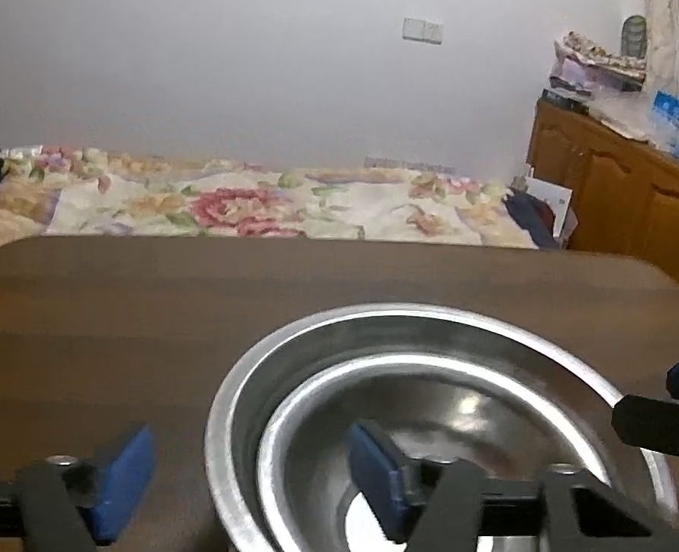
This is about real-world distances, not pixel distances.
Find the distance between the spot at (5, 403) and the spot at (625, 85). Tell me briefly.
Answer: Around 2.38 m.
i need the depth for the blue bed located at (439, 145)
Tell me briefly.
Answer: I can't see the blue bed here.
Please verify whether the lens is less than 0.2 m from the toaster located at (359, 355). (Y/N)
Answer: This photo doesn't show any toaster.
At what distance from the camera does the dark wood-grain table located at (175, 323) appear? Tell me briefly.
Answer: Somewhere near 0.36 m.
